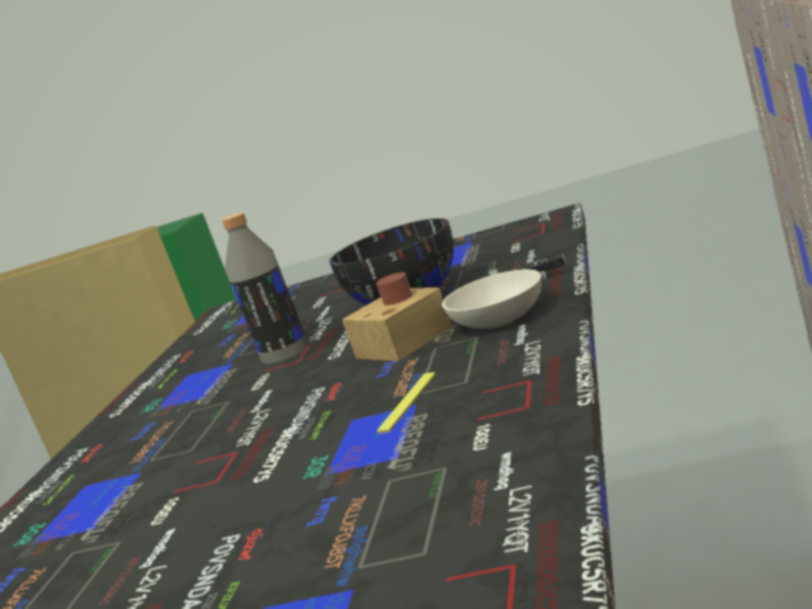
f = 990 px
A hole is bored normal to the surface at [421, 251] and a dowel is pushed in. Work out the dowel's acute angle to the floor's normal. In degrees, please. 87
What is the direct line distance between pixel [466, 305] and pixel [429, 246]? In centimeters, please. 11.1
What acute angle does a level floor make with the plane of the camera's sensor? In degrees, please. 75
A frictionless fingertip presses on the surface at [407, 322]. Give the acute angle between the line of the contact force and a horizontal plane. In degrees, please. 0
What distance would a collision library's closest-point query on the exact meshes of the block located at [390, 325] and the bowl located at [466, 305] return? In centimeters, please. 0.5
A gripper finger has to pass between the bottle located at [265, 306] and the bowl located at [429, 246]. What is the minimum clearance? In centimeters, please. 6.4
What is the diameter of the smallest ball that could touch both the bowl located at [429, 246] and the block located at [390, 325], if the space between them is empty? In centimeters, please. 2.5
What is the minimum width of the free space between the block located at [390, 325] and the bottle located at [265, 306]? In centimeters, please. 12.9
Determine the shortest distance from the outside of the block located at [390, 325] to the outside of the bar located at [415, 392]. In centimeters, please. 8.4
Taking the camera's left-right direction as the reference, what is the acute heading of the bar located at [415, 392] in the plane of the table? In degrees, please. 67
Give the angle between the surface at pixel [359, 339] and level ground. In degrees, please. 90
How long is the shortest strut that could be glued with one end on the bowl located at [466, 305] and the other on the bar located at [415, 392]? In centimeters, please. 9.0
